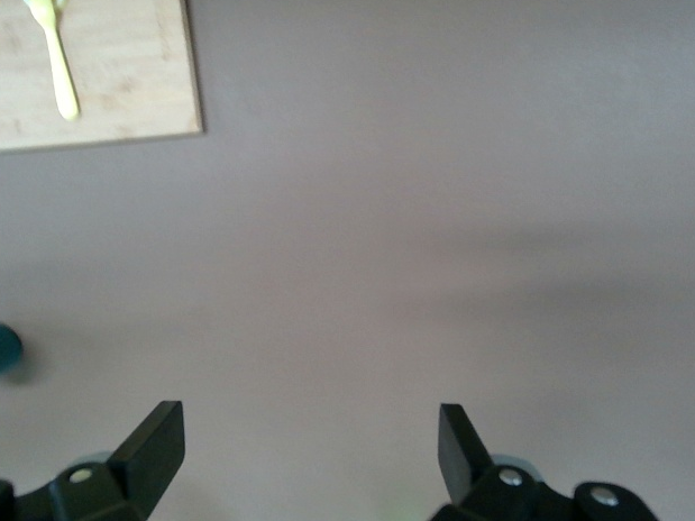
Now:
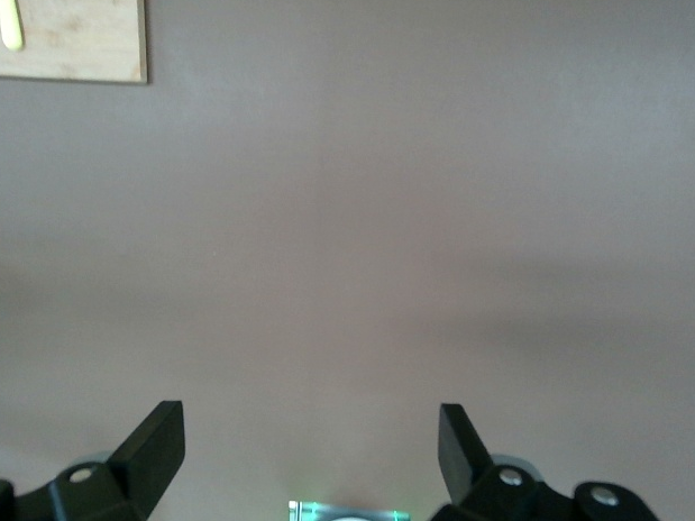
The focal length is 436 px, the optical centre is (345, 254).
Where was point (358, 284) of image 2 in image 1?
[439, 306]
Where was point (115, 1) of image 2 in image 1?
[165, 57]
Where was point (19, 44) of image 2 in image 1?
[75, 112]
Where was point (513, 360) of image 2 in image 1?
[606, 363]
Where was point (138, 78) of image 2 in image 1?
[195, 128]
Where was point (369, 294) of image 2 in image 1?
[451, 314]
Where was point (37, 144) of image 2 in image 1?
[100, 207]
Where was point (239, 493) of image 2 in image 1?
out of view
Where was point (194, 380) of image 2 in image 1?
[280, 422]
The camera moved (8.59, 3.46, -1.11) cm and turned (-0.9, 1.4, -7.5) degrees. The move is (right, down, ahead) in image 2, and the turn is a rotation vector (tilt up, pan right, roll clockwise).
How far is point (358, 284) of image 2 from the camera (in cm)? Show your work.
Same point in image 1: (439, 306)
Lens distortion: small
Corrected for the turn = (439, 306) rotated by (0.9, -1.4, 7.5) degrees = (421, 310)
Parallax in x = 421 - 358 = 63 px
Pixels from centre = 421 - 345 = 76 px
Depth = (focal length * move right - pixels from centre * move ahead) / parallax = (436 * 8.59 - 76 * (-1.11)) / 63 = (3745.24 - (-84.36)) / 63 = 3829.6 / 63 = 60.8 cm
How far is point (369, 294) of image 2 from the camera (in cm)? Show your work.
Same point in image 1: (451, 314)
Lens distortion: small
Corrected for the turn = (451, 314) rotated by (0.9, -1.4, 7.5) degrees = (431, 319)
Parallax in x = 431 - 369 = 62 px
Pixels from centre = 431 - 345 = 86 px
Depth = (focal length * move right - pixels from centre * move ahead) / parallax = (436 * 8.59 - 86 * (-1.11)) / 62 = (3745.24 - (-95.46)) / 62 = 3840.7 / 62 = 61.9 cm
